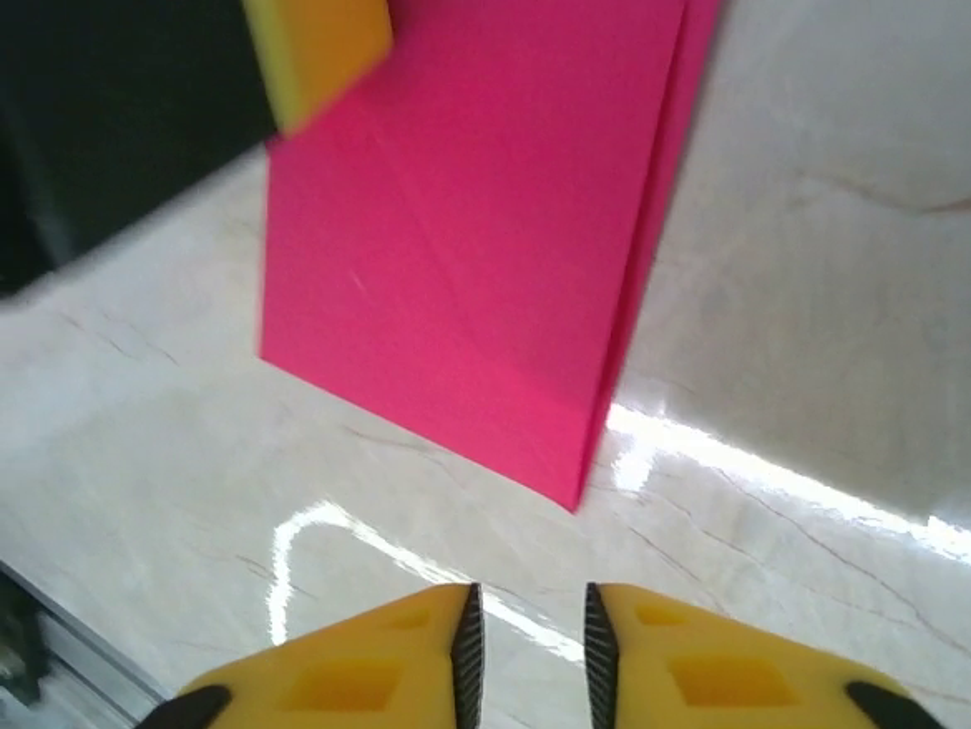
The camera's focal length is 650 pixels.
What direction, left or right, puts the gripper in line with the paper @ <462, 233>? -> Left.
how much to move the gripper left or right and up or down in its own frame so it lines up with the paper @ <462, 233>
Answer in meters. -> Left: 0.014 m / up: 0.039 m.
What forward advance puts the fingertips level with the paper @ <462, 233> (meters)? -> 0.062 m.
